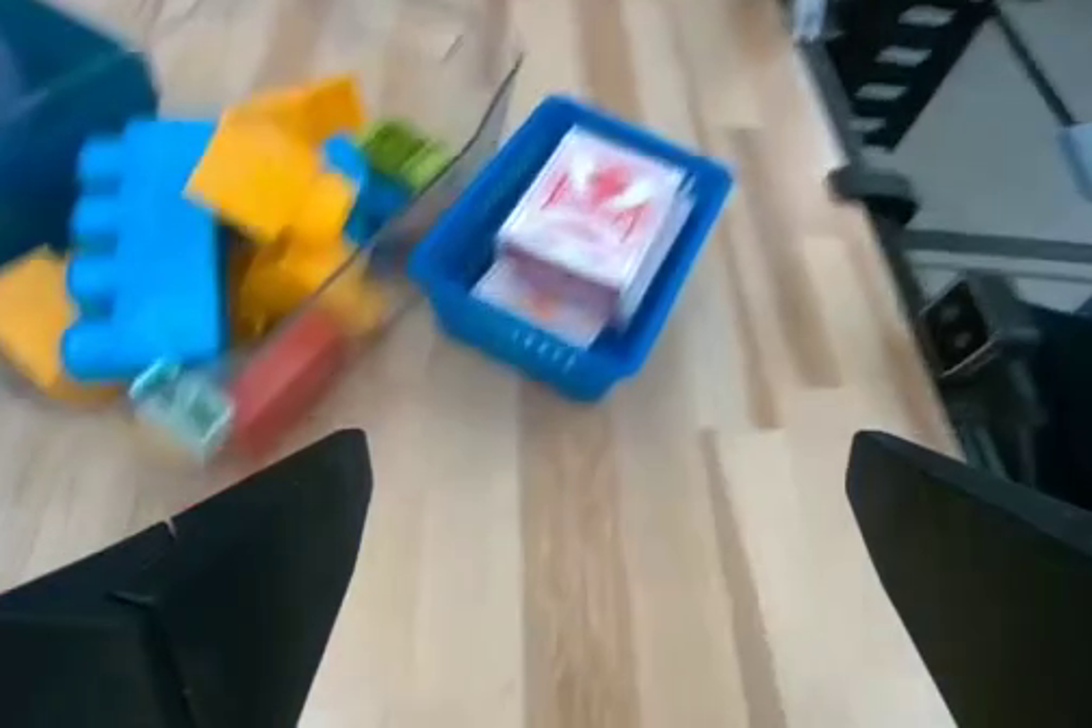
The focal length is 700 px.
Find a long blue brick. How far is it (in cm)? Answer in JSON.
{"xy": [148, 250], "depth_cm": 28.8}
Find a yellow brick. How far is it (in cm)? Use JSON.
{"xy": [18, 306], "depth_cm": 29.7}
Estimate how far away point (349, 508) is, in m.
0.10
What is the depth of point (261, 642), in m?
0.07
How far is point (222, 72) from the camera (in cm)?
45.4
